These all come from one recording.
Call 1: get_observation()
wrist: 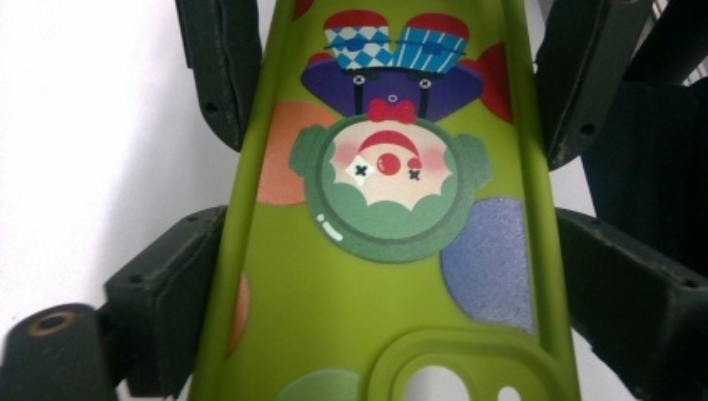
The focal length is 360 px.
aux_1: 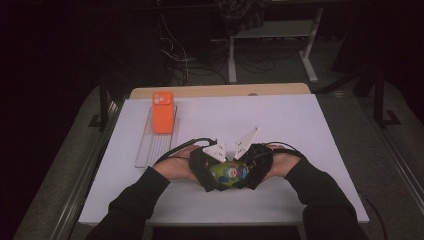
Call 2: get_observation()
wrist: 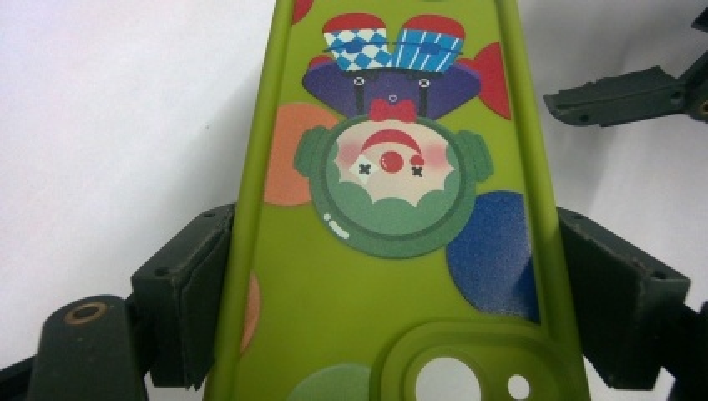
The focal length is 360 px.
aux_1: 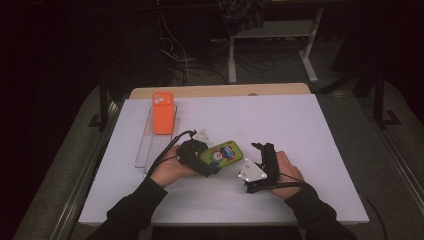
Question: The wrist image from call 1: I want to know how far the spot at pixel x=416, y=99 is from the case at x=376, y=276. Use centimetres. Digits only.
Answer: 4.4

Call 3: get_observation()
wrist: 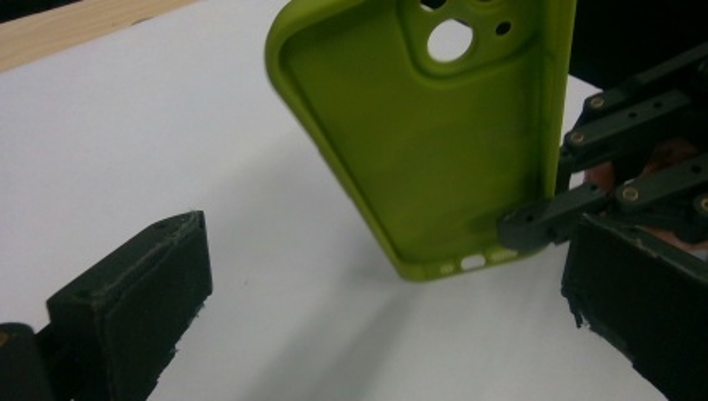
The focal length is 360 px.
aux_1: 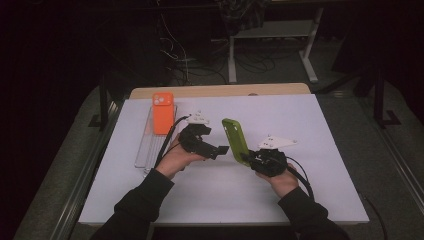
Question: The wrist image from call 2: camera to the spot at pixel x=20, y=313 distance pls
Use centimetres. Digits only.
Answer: 13.6

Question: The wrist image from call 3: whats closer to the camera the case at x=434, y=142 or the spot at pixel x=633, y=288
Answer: spot at pixel x=633, y=288

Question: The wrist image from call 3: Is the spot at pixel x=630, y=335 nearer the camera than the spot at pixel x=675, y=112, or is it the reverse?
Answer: spot at pixel x=630, y=335

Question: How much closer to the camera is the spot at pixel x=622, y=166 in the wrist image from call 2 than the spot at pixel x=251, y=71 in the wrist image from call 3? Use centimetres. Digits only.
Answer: 12.4

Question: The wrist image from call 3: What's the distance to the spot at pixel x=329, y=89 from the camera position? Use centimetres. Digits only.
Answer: 10.8

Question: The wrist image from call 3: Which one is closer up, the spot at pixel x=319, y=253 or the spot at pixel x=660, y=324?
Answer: spot at pixel x=660, y=324

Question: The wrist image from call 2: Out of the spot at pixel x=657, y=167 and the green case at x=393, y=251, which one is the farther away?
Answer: spot at pixel x=657, y=167

